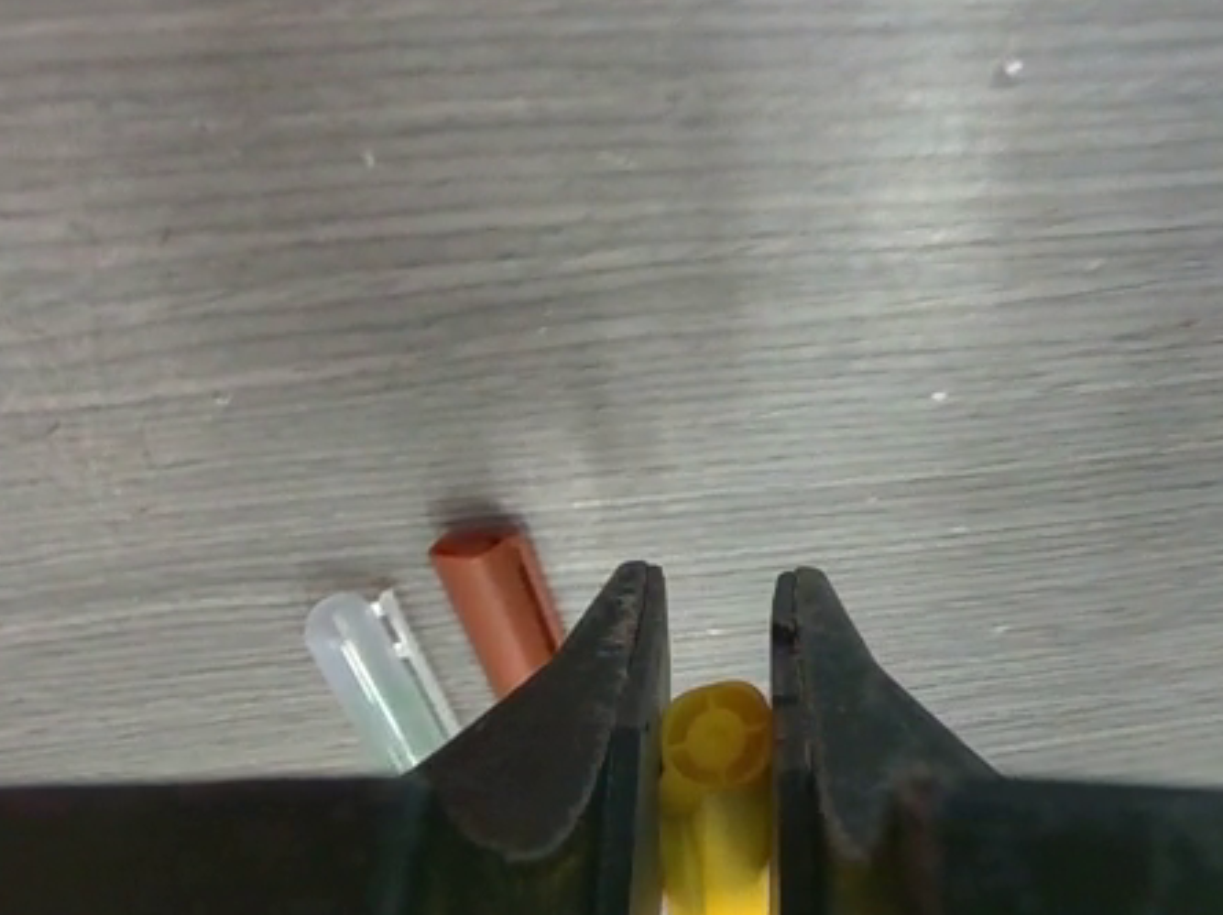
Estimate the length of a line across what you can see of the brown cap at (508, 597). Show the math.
Actual size: about 1.5 cm
Edge pixels: (462, 621), (546, 579)
Apparent size = sqrt((546 - 462)^2 + (621 - 579)^2) = 94 px
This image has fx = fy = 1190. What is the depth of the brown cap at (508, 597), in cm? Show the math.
Distance from the camera = focal length * actual size / apparent size = 1190 * 1.5 / 94 = 19.0 cm
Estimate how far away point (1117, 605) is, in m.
0.22
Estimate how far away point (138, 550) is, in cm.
18.3
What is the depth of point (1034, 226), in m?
0.19
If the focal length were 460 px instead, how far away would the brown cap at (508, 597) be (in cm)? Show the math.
Distance from the camera = focal length * actual size / apparent size = 460 * 1.5 / 94 = 7.3 cm
